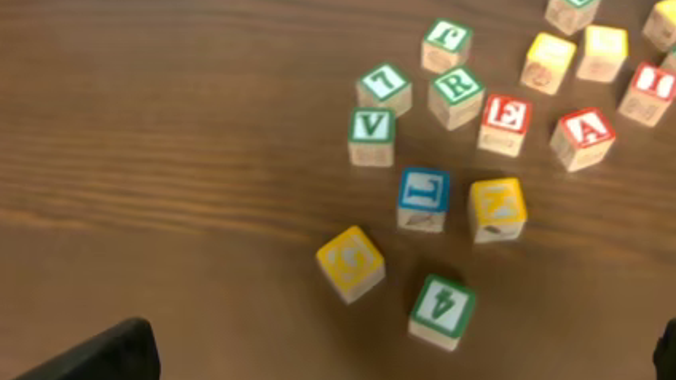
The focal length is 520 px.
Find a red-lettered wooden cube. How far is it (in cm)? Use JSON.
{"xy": [506, 110], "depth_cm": 36.3}
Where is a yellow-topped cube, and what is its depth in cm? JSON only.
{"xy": [549, 58], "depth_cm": 38.8}
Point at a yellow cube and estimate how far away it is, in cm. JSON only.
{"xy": [351, 261], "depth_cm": 30.9}
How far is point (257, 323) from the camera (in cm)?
32.0
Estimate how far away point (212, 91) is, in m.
0.415
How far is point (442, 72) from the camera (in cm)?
41.7
